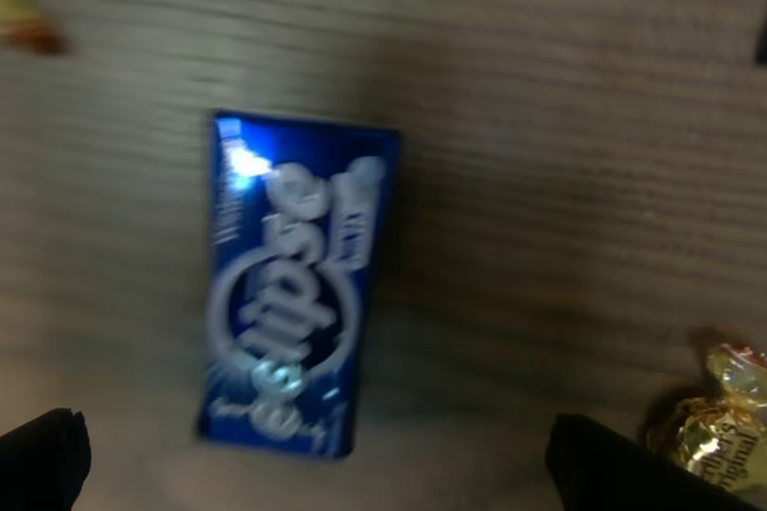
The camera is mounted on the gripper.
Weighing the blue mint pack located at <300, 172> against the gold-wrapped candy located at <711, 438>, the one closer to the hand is the blue mint pack.
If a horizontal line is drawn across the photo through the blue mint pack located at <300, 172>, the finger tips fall below it.
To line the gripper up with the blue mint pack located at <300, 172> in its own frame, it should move 0.5 cm left and 4.3 cm up.
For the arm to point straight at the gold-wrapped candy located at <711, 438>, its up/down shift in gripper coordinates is 2.3 cm down.
